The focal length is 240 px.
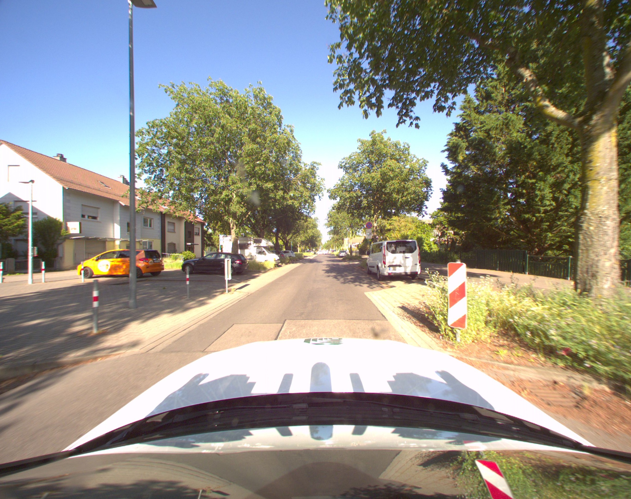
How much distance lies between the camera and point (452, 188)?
13451 mm

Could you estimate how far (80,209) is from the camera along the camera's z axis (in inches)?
802

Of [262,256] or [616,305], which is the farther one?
[262,256]

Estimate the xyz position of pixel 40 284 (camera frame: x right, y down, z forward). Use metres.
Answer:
(-12.41, 1.62, 10.50)

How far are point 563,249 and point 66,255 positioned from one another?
106 feet

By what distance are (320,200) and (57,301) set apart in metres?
15.0

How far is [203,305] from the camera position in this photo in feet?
22.3

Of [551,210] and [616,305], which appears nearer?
[616,305]

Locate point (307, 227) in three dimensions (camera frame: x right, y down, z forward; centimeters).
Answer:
(-253, -406, 4640)

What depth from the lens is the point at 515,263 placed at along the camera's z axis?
39.7 feet

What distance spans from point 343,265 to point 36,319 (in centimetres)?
2095

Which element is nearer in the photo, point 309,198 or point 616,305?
point 616,305

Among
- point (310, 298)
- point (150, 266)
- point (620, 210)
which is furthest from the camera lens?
point (150, 266)

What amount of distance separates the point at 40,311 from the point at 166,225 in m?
30.3

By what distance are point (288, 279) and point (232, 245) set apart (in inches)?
349

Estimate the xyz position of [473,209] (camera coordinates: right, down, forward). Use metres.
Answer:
(9.02, -2.21, 13.87)

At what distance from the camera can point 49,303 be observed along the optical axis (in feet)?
22.8

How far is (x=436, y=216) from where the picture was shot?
32.0m

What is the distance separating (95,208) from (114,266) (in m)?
14.3

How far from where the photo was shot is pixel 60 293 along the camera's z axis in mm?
8522

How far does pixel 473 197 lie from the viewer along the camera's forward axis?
11987 mm

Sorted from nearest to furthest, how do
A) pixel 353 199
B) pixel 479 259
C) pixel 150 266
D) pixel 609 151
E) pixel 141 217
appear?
pixel 609 151
pixel 150 266
pixel 479 259
pixel 353 199
pixel 141 217

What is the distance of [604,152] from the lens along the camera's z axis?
3587 millimetres
